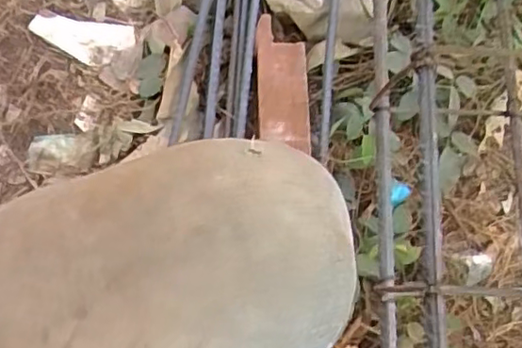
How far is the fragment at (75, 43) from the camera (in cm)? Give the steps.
Edges: (28, 28), (135, 44)
Real size ≈ 12.5 cm
Apparent size = √((135 - 28)² + (44 - 28)²) = 108 px
Focal length ≈ 620 px
Depth = focal length · real size / apparent size = 620 · 12.5 / 108 = 71.8 cm
